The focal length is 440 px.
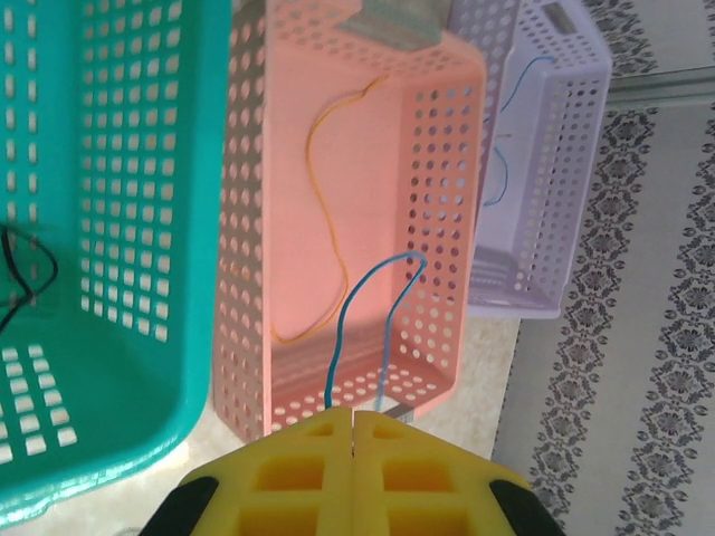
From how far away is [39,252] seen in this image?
22.8cm

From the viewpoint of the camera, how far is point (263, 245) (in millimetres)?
233

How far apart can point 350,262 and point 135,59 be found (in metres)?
0.238

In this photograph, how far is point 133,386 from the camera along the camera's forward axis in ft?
0.661

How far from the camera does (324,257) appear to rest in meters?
0.371

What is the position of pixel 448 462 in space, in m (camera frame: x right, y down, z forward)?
(0.016, 0.031, 0.070)

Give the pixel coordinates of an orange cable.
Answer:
(310, 168)

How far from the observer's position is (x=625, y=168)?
0.678 meters

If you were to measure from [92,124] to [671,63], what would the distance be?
72.8 cm

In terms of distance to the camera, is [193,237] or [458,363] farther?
[458,363]

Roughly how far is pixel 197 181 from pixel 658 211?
0.697 metres

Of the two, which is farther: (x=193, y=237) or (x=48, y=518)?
(x=48, y=518)

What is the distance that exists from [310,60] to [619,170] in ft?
1.894

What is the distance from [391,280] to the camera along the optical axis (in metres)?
0.436

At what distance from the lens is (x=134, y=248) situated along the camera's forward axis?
0.204 metres

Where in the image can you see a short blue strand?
(506, 179)

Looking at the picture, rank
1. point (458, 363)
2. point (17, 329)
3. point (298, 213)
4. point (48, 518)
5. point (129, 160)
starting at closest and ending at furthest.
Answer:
point (129, 160) < point (17, 329) < point (48, 518) < point (298, 213) < point (458, 363)

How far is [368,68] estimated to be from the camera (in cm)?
35.9

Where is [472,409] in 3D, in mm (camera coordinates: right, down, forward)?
(172, 194, 617)
